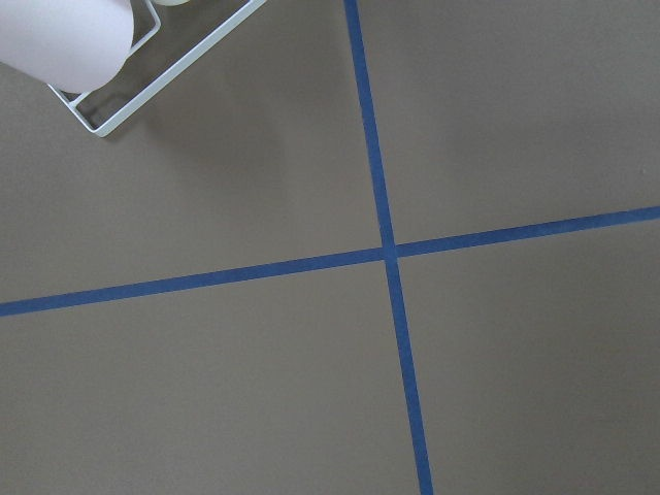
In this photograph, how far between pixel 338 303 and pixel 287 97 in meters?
0.160

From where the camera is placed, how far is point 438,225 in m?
0.361

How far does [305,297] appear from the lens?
0.360m

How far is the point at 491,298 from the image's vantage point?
36.1 centimetres

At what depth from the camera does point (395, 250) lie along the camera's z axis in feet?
1.183

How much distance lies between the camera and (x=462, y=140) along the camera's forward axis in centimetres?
36.2

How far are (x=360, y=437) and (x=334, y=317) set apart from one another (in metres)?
0.092

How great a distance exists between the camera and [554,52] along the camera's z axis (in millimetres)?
362

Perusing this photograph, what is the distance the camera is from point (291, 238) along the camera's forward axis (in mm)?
360

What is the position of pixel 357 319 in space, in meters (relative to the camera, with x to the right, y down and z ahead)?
(0.020, 0.052, 0.360)

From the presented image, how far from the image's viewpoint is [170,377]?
0.358m

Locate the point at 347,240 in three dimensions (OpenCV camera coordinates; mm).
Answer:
(12, -7, 360)

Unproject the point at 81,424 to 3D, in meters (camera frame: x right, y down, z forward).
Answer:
(-0.186, 0.130, 0.357)

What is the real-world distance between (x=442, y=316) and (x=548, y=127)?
16.3 centimetres

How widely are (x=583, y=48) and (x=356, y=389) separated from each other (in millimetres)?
309

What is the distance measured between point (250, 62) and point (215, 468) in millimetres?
305

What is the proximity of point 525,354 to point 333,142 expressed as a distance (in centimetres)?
21.5

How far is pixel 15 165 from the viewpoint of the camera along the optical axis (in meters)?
0.359
